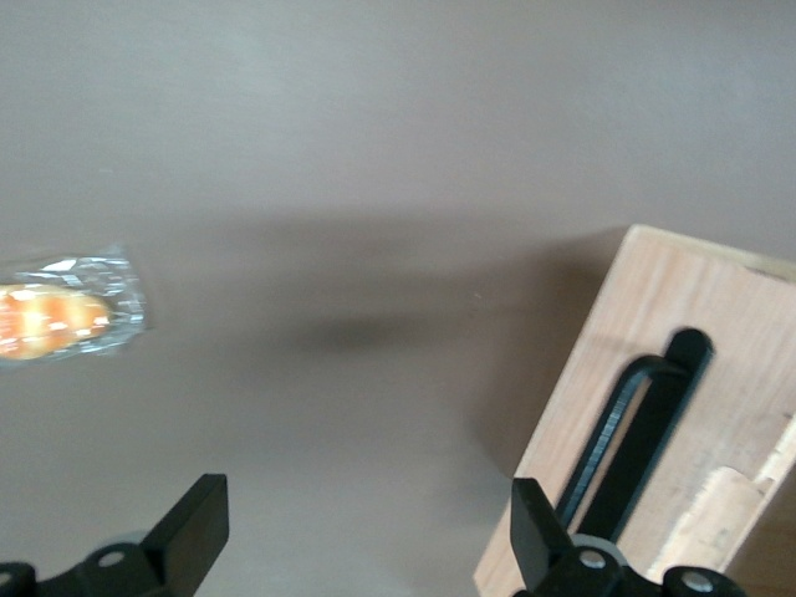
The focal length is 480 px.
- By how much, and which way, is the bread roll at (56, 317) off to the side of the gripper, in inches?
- Left: 10.6 inches.
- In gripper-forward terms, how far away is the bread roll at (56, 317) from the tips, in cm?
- Approximately 23.4 centimeters.
